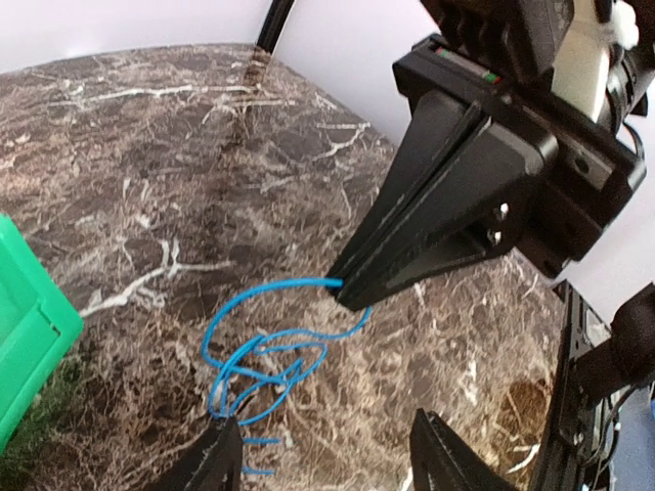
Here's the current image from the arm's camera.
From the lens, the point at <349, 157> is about 17 in away.
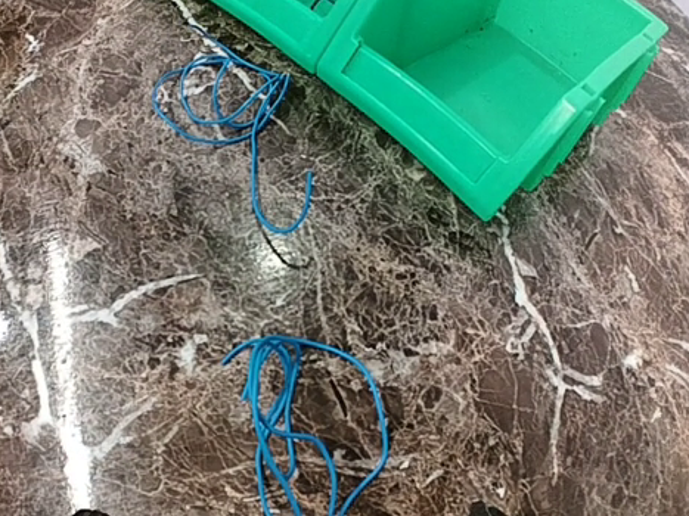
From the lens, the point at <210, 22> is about 13 in away.
